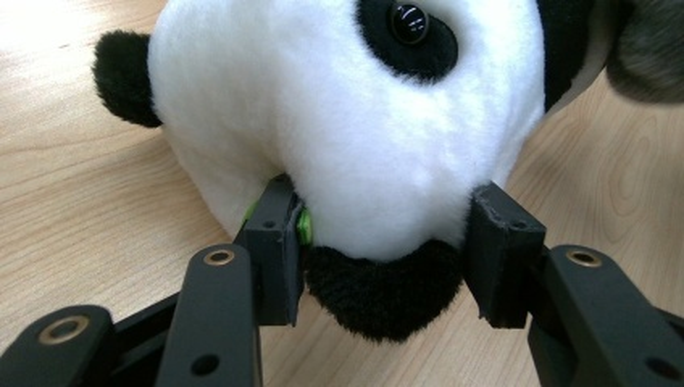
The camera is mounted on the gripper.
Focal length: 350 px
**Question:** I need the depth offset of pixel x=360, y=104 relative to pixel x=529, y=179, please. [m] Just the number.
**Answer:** -0.147

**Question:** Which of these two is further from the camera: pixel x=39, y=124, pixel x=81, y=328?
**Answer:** pixel x=39, y=124

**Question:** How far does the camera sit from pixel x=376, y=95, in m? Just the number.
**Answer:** 0.073

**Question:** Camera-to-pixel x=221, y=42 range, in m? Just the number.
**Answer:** 0.089

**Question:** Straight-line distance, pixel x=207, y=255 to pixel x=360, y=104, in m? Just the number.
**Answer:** 0.044

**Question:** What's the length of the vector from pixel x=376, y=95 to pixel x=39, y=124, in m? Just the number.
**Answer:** 0.147

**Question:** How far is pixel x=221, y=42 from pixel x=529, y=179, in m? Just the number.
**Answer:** 0.202

